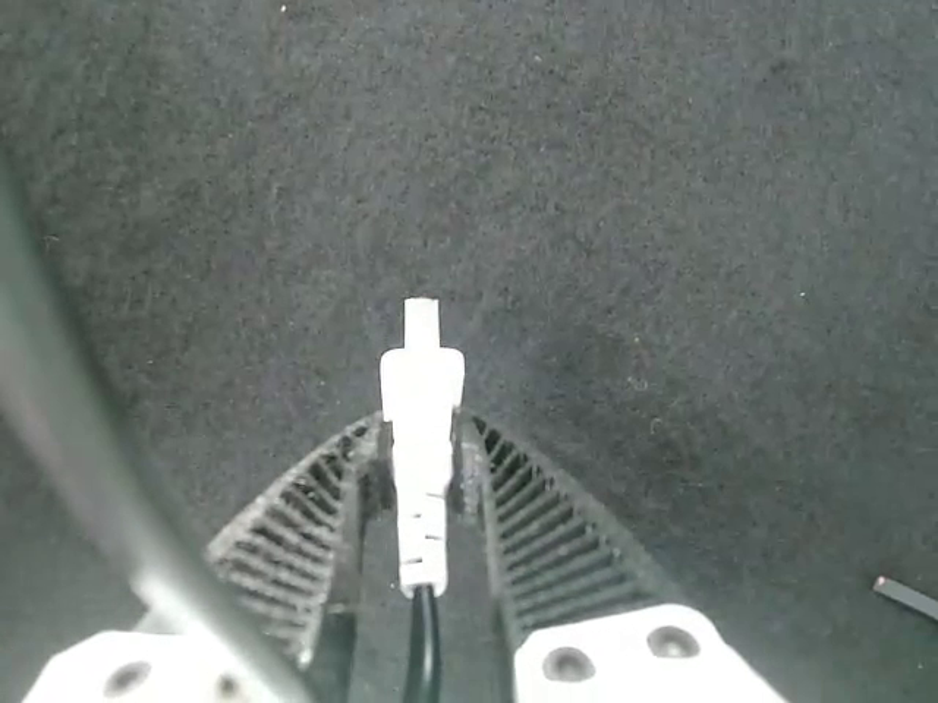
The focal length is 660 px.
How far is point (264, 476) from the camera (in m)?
0.182
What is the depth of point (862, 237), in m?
0.192
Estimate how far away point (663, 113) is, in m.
0.194
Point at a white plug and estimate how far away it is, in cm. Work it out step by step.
Pixel: (419, 382)
Endpoints: (422, 298), (422, 585)
Apparent size = 585 - 298 = 287 px
Actual size: about 5.5 cm
Distance from the camera = focal length * actual size / apparent size = 660 * 5.5 / 287 = 12.6 cm
